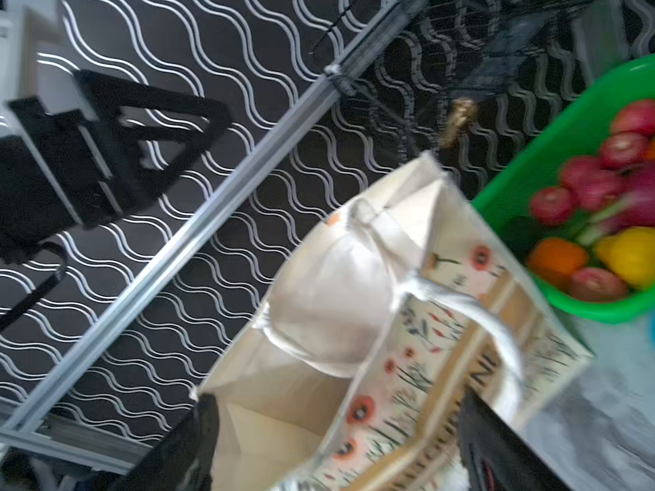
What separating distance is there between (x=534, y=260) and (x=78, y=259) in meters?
0.609

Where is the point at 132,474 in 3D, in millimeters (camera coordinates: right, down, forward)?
(-41, 45, 67)

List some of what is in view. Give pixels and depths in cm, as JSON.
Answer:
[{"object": "tote", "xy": [394, 364], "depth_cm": 28.0}]

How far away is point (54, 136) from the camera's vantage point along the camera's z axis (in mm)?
155

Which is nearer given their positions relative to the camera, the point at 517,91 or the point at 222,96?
the point at 222,96

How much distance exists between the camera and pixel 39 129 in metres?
0.152

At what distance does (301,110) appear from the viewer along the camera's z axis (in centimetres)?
38.0

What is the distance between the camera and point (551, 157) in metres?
0.476

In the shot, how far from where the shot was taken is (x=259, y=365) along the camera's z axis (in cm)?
33.2

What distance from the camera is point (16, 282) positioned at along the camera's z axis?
40.4cm

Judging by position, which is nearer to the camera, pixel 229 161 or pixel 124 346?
pixel 229 161

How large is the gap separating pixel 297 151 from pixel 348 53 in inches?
5.22

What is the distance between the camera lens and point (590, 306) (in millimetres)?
308

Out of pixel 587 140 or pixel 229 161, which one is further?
pixel 587 140

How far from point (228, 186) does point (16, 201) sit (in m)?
0.247

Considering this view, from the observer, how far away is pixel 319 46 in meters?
0.374

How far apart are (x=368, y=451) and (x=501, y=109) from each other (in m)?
0.499

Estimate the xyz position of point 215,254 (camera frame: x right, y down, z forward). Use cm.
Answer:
(-16.5, 1.2, 45.9)
